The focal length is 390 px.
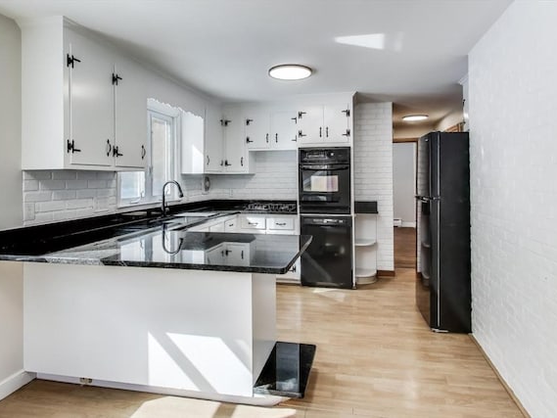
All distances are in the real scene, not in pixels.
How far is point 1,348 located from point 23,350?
0.50 ft

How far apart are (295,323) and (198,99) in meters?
2.73

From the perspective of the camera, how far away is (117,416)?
7.09 feet

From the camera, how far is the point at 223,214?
4.55 m

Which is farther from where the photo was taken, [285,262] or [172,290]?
[172,290]

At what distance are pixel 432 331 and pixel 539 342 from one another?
4.62ft

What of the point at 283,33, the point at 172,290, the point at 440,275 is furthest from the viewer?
the point at 440,275

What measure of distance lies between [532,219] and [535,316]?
1.69 ft

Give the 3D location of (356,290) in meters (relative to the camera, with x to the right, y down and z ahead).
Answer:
(0.95, 0.98, 4.78)

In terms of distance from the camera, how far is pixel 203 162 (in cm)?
468

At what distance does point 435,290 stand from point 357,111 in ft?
9.24

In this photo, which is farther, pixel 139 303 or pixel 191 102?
pixel 191 102

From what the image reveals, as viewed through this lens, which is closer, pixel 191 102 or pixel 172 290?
pixel 172 290

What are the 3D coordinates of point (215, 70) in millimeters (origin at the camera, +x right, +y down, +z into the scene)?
(-594, -1305, 3708)

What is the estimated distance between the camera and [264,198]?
554 centimetres

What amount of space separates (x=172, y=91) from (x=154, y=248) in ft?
7.35

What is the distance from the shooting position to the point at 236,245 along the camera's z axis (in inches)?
91.0

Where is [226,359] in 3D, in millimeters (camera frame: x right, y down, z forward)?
(-284, 824, 2144)

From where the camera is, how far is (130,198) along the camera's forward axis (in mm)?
3774

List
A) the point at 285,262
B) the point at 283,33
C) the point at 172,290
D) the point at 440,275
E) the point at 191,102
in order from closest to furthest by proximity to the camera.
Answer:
the point at 285,262
the point at 172,290
the point at 283,33
the point at 440,275
the point at 191,102

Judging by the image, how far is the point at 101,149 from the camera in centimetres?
279

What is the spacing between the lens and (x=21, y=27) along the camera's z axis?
8.10 feet

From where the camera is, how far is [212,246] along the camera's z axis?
2277 mm
